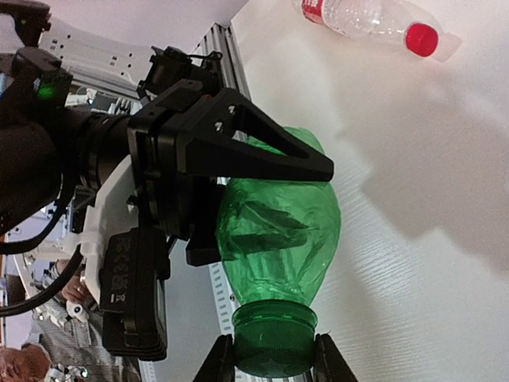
- TCP vertical move in camera frame for the bottle at x=279, y=227: up
- the round red plastic cap at x=421, y=38 left or right of hand: right
- wrist-cam fingertip alignment to the green cap at x=275, y=330 (centimeters; count right and down as positive): [0.0, -1.2]
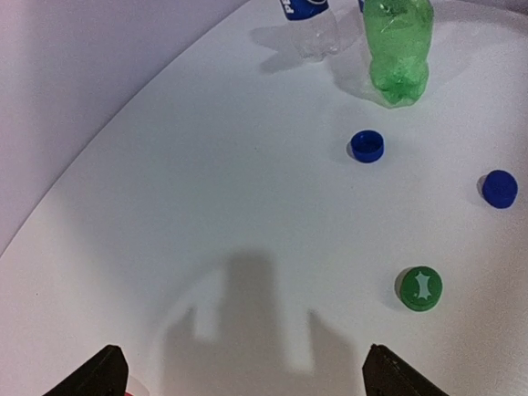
- TCP vertical move in camera frame for the green bottle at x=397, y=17: up
- the green bottle left or right of hand: right
